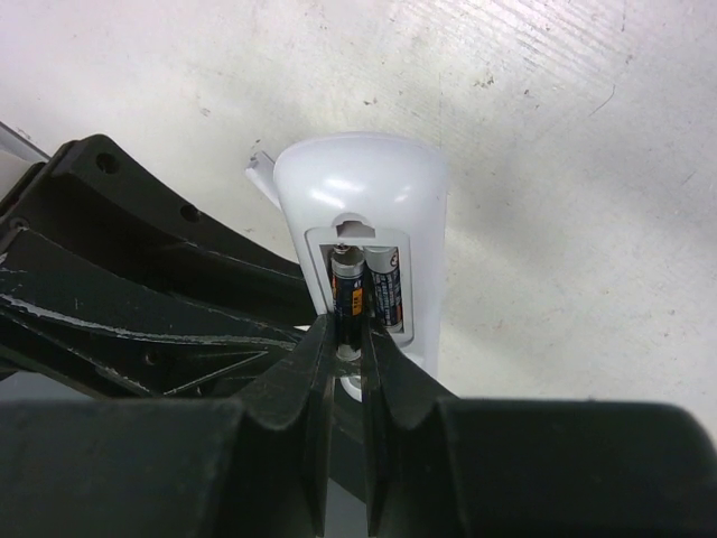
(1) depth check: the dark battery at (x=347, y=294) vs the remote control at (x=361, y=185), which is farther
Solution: The dark battery.
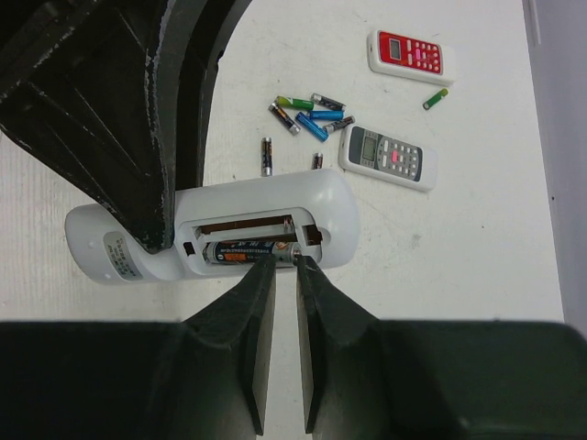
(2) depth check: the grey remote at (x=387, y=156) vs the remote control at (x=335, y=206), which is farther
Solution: The grey remote.
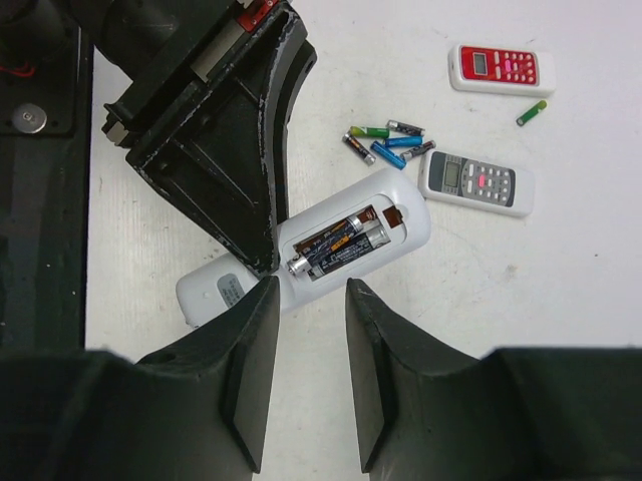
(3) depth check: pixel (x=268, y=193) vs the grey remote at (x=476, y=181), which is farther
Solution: The grey remote at (x=476, y=181).
